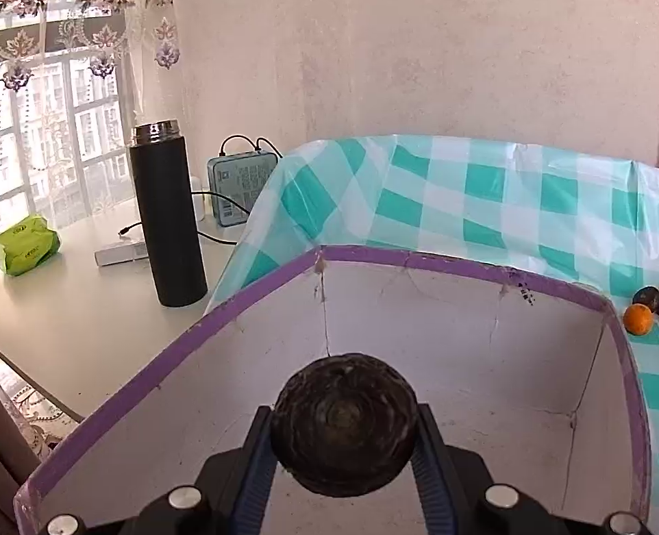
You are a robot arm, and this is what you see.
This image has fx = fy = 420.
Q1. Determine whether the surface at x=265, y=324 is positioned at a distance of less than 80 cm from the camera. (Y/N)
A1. Y

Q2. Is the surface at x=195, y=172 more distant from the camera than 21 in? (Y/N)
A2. Y

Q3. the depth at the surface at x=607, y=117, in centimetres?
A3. Its depth is about 76.8 cm.

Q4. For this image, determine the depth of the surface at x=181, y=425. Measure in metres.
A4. Estimated at 0.247 m.

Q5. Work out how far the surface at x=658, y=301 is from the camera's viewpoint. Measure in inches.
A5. It's about 16.2 in away.

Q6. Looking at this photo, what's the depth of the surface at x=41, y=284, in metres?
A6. Looks like 0.592 m.

